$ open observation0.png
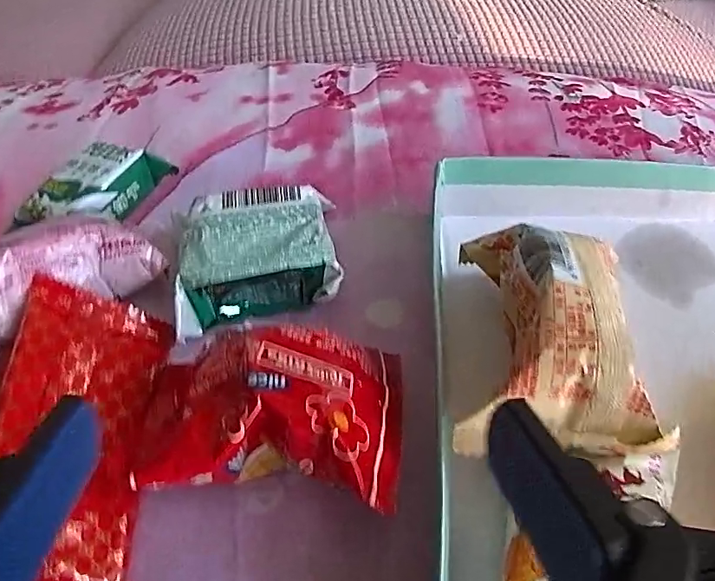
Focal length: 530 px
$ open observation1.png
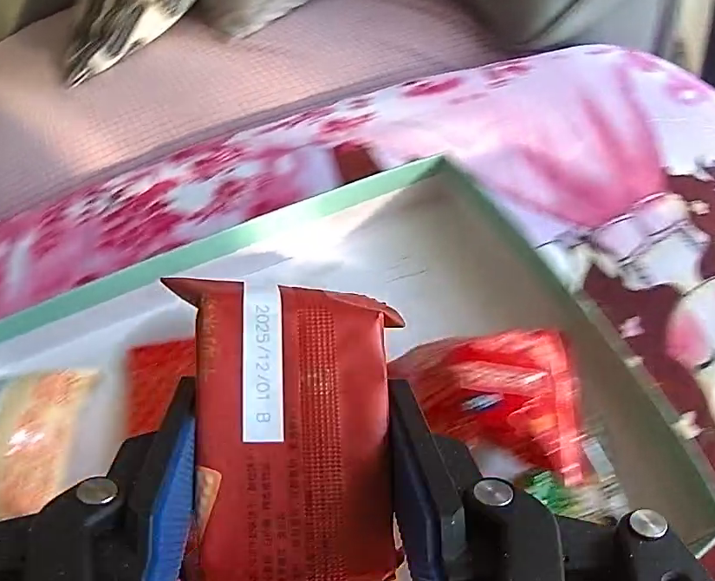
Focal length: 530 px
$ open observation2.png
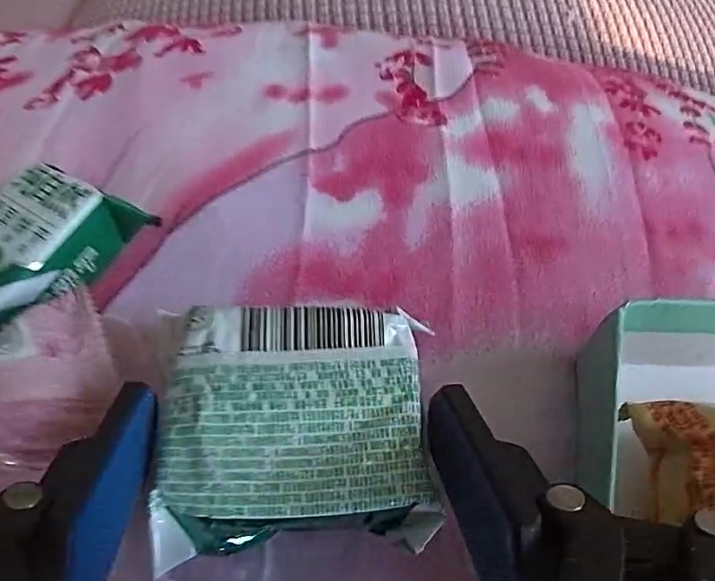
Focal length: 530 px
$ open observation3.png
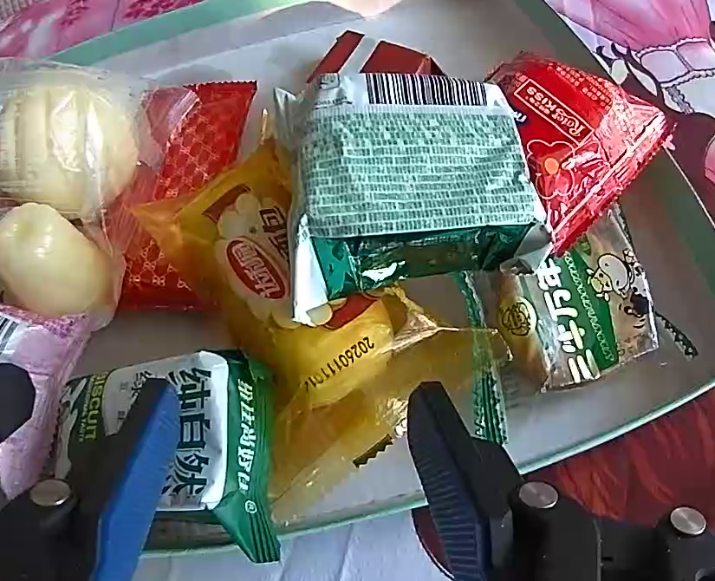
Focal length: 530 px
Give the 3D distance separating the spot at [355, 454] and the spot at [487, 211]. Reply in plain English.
Roughly 72 millimeters in a straight line.
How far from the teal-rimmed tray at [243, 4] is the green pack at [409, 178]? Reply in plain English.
Straight line: 173 millimeters.
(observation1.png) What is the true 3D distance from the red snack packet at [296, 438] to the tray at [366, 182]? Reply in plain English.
Looks like 198 millimeters.
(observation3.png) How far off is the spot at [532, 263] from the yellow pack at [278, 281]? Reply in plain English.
Best guess: 65 millimeters.
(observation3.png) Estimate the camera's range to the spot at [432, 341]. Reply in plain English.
141 millimeters.
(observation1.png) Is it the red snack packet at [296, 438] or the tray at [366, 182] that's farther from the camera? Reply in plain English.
The tray lies farther out.
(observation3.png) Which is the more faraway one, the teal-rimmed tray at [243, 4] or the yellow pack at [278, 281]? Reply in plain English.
The teal-rimmed tray sits farther back.
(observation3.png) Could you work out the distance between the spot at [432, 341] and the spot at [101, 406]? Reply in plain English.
About 92 millimeters, straight-line.
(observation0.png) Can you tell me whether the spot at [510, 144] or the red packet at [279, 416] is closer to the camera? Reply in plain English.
Looks like the red packet at [279, 416].
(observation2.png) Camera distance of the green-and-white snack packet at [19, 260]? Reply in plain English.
Its depth is about 132 millimeters.
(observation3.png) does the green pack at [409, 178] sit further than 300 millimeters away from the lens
No.
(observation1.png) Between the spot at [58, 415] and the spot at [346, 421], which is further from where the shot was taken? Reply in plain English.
Looks like the spot at [58, 415].
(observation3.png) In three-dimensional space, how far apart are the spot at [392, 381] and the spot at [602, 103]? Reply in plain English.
approx 113 millimeters
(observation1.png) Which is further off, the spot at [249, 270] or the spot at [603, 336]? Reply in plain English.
The spot at [249, 270], by depth.
